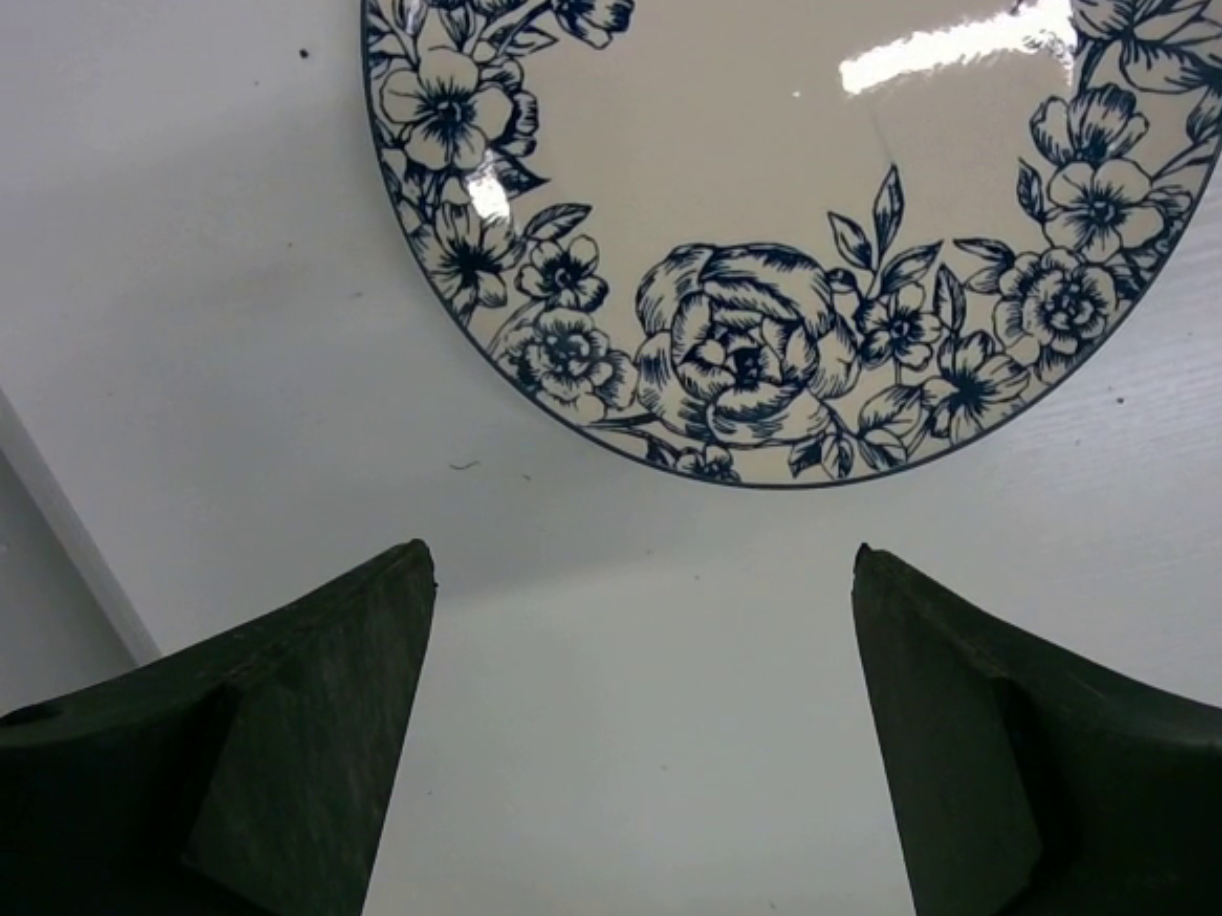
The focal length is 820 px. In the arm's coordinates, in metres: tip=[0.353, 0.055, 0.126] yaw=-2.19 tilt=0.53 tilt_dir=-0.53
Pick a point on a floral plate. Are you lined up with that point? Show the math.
Floral plate: pixel (784, 223)
Spot straight below the gripper: (672, 411)
Error right in the image ≈ 0.032 m
Error up in the image ≈ 0.053 m
Image right, in the arm's axes = (cos(yaw), sin(yaw)) = (cos(-2.19), sin(-2.19)) = (-0.580, -0.814)
Image up, in the arm's axes = (-sin(yaw), cos(yaw)) = (0.814, -0.580)
Move = error right × image right + error up × image up = 0.032 × (-0.580, -0.814) + 0.053 × (0.814, -0.580) = (0.025, -0.057) m
Goal = tip + move = (0.353, 0.055) + (0.025, -0.057) = (0.378, -0.002) m
Length of the move = √(0.025² + (-0.057)²) = 0.062 m
Lined up (within 0.02 m)? 0.062 ≥ 0.02, so no
